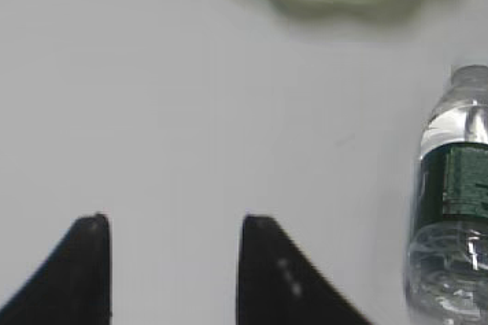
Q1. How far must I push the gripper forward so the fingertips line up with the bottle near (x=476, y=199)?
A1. 20.6 centimetres

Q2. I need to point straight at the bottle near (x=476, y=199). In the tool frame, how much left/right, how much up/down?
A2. right: 15.9 centimetres, then down: 10.5 centimetres

